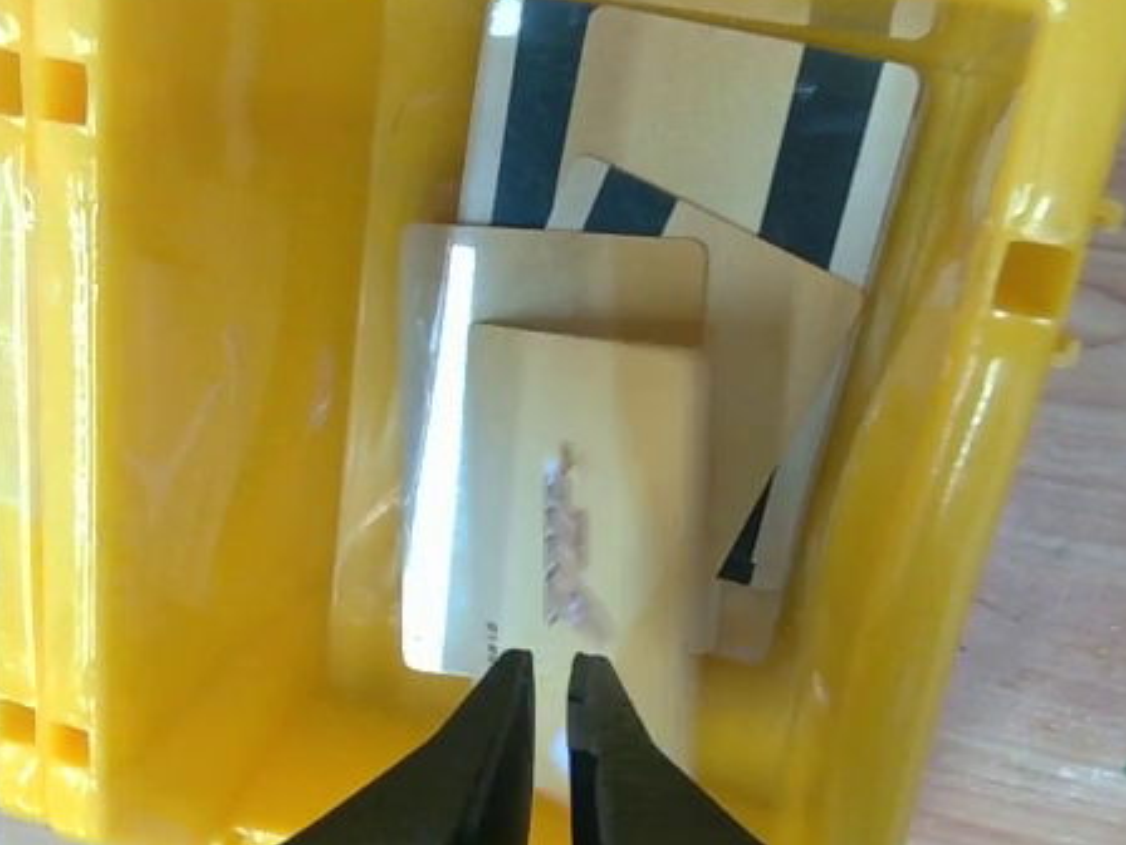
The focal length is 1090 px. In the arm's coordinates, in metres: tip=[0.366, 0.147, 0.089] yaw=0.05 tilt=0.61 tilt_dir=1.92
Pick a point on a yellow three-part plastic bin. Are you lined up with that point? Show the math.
Yellow three-part plastic bin: pixel (219, 86)
Spot straight below the gripper: (612, 587)
Offset right in the picture ≈ -0.048 m
Offset up in the picture ≈ 0.079 m
Picture right, in the arm's axes = (cos(yaw), sin(yaw)) = (cos(0.05), sin(0.05)) = (0.999, 0.050)
Picture up, in the arm's axes = (-sin(yaw), cos(yaw)) = (-0.050, 0.999)
Move = offset right * picture right + offset up * picture up = -0.048 * (0.999, 0.050) + 0.079 * (-0.050, 0.999) = (-0.052, 0.077) m
Target = tip + move = (0.366, 0.147) + (-0.052, 0.077) = (0.314, 0.224) m
Length of the move = sqrt((-0.052)^2 + 0.077^2) = 0.093 m
Lined up (within 0.02 m)? 0.093 >= 0.02, so no
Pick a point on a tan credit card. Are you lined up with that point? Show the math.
Tan credit card: pixel (551, 569)
Spot straight below the gripper: (612, 587)
Offset right in the picture ≈ -0.012 m
Offset up in the picture ≈ 0.003 m
Picture right, in the arm's axes = (cos(yaw), sin(yaw)) = (cos(0.05), sin(0.05)) = (0.999, 0.050)
Picture up, in the arm's axes = (-sin(yaw), cos(yaw)) = (-0.050, 0.999)
Move = offset right * picture right + offset up * picture up = -0.012 * (0.999, 0.050) + 0.003 * (-0.050, 0.999) = (-0.012, 0.002) m
Target = tip + move = (0.366, 0.147) + (-0.012, 0.002) = (0.354, 0.149) m
Length of the move = sqrt((-0.012)^2 + 0.002^2) = 0.012 m
Lined up (within 0.02 m)? 0.012 < 0.02, so yes
